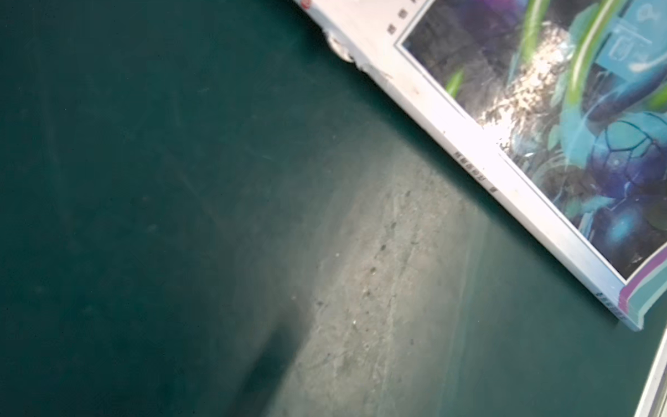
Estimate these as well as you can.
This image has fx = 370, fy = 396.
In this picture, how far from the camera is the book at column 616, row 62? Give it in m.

0.145 m.

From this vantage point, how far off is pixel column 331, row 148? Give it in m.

0.132 m.

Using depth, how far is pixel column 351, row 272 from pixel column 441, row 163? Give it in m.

0.053 m.

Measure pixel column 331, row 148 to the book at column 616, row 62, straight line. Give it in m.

0.119 m.

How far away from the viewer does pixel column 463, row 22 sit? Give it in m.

0.130 m.

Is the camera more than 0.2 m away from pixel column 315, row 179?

No.

